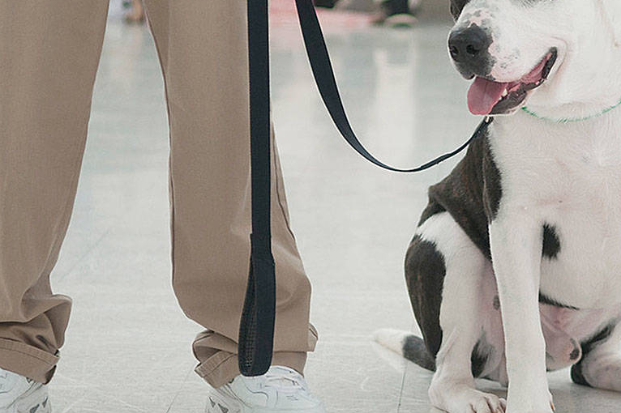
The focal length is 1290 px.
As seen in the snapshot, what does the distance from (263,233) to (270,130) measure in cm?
14

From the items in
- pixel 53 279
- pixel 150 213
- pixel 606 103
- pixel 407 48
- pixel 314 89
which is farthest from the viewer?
pixel 407 48

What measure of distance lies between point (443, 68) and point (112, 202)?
8.22 ft

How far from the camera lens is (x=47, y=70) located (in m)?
1.74

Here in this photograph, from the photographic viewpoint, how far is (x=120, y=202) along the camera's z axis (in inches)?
128

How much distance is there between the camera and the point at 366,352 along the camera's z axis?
7.26 ft

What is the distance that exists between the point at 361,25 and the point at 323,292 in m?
4.51

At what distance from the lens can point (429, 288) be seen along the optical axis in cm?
196

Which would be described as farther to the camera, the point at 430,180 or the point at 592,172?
the point at 430,180

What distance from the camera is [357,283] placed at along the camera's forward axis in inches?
103

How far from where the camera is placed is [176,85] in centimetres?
177

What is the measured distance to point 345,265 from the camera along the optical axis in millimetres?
2739

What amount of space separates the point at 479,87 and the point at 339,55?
4117 millimetres

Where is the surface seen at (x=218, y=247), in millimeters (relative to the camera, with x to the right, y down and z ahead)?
(-127, 56, 1805)

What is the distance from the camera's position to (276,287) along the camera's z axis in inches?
71.5

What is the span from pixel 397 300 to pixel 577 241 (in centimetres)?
74

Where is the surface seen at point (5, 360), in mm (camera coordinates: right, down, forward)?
(-421, 213, 1827)

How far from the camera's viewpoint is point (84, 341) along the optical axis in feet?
7.43

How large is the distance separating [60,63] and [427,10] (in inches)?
241

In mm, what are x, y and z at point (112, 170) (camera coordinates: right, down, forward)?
(-545, -100, 3604)

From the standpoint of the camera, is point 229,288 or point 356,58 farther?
point 356,58

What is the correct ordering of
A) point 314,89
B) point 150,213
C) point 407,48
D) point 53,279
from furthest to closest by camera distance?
point 407,48 > point 314,89 > point 150,213 > point 53,279

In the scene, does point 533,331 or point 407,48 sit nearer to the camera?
point 533,331
